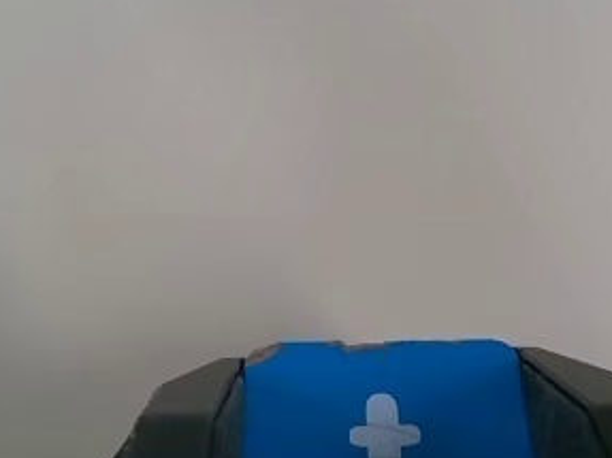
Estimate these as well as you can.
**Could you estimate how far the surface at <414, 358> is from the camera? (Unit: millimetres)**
97

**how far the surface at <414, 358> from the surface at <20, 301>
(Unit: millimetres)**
67

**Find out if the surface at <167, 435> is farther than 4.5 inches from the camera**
Nope

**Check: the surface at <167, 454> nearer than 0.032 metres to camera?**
Nope

